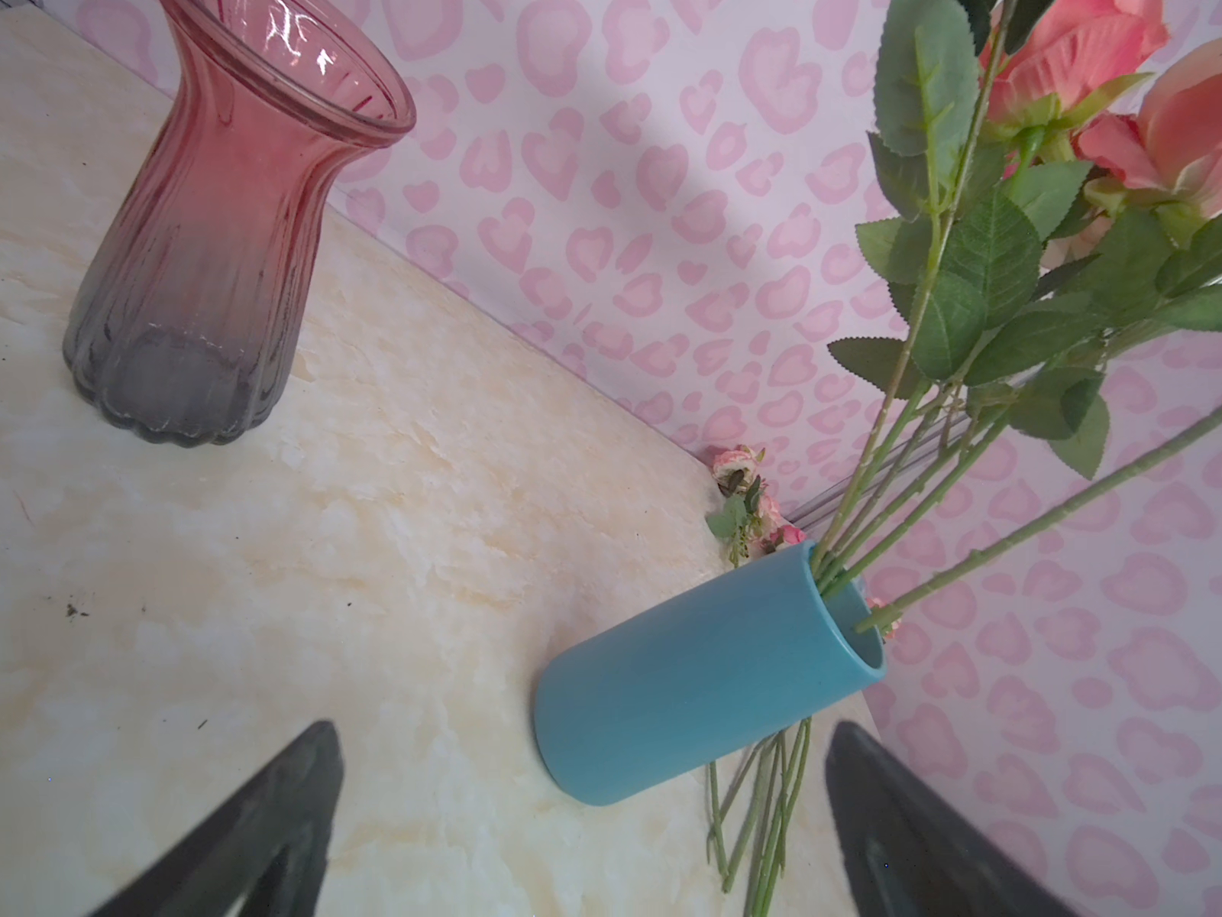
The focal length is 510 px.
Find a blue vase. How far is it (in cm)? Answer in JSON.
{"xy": [738, 657], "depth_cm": 26.8}
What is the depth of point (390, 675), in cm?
31.2
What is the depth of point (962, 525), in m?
0.799
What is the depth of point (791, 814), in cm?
47.3
